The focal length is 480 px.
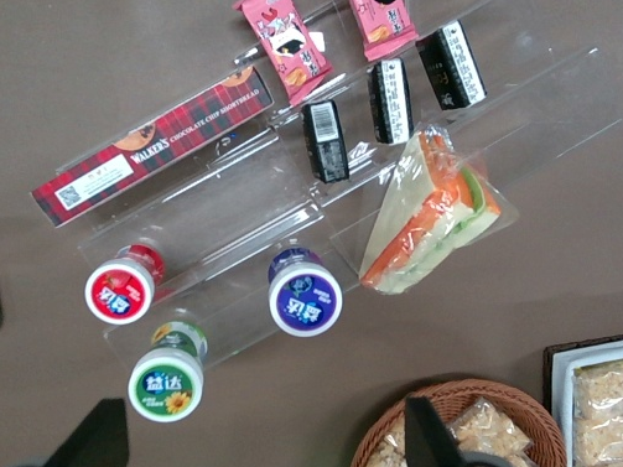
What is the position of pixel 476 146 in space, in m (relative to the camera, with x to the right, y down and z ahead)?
(0.200, -0.106, 0.586)

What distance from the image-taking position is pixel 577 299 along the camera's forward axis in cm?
64.6

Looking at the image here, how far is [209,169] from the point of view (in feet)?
1.778

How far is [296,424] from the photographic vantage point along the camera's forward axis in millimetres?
626

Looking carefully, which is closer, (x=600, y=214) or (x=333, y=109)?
(x=333, y=109)

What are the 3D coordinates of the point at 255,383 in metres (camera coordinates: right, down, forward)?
(-0.072, 0.193, 0.609)

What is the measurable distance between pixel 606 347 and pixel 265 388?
449 mm

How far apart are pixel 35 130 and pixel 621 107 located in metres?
0.703

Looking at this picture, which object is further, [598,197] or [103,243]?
[598,197]

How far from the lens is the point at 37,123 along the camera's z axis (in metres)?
0.520

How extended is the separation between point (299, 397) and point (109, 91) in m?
0.437

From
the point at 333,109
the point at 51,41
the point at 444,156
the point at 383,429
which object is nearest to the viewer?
the point at 444,156

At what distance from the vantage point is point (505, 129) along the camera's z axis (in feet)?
1.946

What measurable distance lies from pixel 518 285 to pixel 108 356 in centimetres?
53.1

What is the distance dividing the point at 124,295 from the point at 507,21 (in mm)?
522

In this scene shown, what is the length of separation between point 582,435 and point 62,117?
2.448 ft

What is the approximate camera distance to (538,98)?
591 millimetres

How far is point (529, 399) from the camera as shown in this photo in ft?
1.997

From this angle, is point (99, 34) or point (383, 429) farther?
point (383, 429)

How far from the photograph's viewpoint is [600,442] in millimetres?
619

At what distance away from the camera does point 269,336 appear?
59.9 cm

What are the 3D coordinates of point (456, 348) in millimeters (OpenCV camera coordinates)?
(192, 153, 636)

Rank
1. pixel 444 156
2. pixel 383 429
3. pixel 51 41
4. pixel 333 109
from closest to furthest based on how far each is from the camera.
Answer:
pixel 444 156 → pixel 333 109 → pixel 51 41 → pixel 383 429
